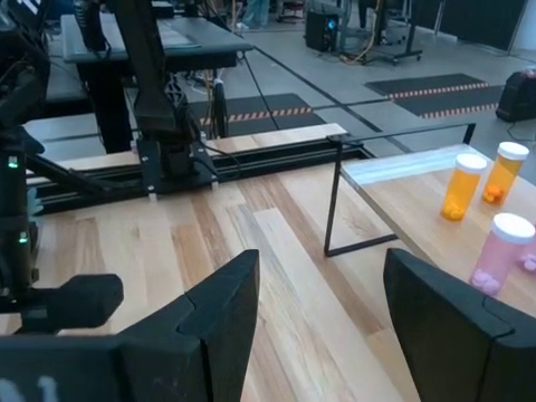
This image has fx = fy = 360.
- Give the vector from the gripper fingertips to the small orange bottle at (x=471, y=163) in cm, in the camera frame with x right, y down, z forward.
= 15.3, -5.4, 21.6
